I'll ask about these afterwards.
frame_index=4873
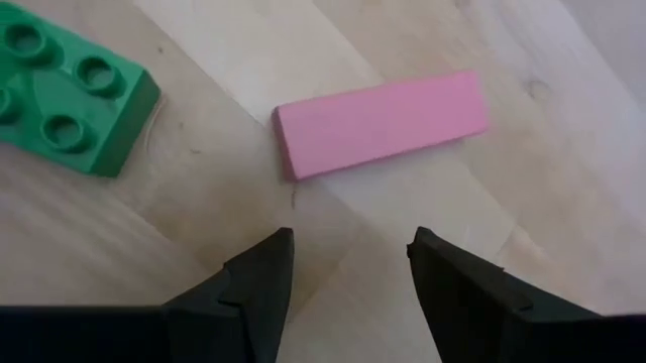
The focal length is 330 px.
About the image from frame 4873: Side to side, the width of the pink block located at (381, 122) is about 2 cm.
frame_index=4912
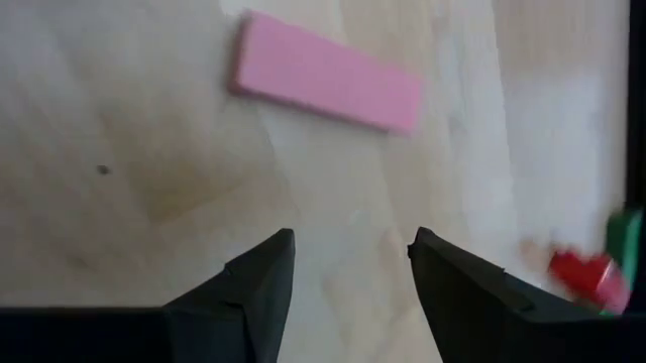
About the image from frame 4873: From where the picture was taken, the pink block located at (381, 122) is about 11 cm away.
